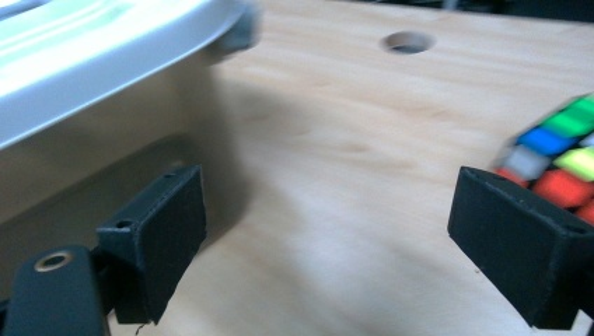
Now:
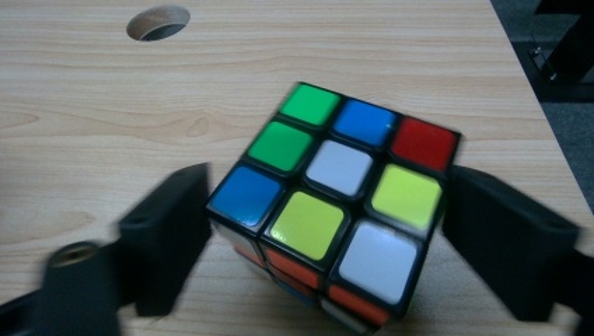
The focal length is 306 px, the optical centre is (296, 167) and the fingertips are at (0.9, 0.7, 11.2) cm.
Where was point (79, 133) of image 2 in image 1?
[354, 99]
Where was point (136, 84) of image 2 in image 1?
[392, 79]
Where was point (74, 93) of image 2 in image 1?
[349, 75]
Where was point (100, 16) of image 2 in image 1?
[364, 29]
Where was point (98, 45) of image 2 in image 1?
[364, 49]
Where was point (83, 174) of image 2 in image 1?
[359, 123]
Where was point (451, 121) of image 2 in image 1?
out of view
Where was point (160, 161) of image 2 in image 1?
[412, 129]
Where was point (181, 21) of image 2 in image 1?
[421, 44]
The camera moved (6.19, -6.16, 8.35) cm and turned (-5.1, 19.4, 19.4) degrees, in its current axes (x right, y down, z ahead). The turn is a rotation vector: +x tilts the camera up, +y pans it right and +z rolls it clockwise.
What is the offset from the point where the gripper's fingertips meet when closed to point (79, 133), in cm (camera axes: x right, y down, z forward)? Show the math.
In image 1: (354, 99)
Lens distortion: small
Corrected for the turn = (354, 99) rotated by (5.1, -19.4, -19.4) degrees = (220, 71)
Disparity in x = 220 - 79 = 141 px
Pixels from centre = 220 - 296 = -76 px
Depth = (focal length * move right - pixels from centre * move ahead) / disparity = (306 * 6.19 - (-76) * 8.35) / 141 = (1894.14 - (-634.6)) / 141 = 2528.74 / 141 = 17.9 cm
Right of the camera: about -12.9 cm
Down from the camera: about -2.0 cm
From the fingertips = (right, down, depth) - fingertips = (-12.9, -2.0, 17.9) - (0.9, 0.7, 11.2) = (-13.8, -2.7, 6.7) cm
Between the fingers? no
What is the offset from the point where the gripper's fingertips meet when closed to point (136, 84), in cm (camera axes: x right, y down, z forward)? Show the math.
In image 1: (392, 79)
Lens distortion: small
Corrected for the turn = (392, 79) rotated by (5.1, -19.4, -19.4) degrees = (250, 42)
Disparity in x = 250 - 136 = 114 px
Pixels from centre = 250 - 296 = -46 px
Depth = (focal length * move right - pixels from centre * move ahead) / disparity = (306 * 6.19 - (-46) * 8.35) / 114 = (1894.14 - (-384.1)) / 114 = 2278.24 / 114 = 20.0 cm
Right of the camera = (x - centre x) * depth / focal length = (136 - 296) * 20.0 / 306 = -10.5 cm
Down from the camera = (y - centre y) * depth / focal length = (84 - 167) * 20.0 / 306 = -5.4 cm
From the fingertips = (right, down, depth) - fingertips = (-10.5, -5.4, 20.0) - (0.9, 0.7, 11.2) = (-11.4, -6.1, 8.8) cm
Between the fingers? no
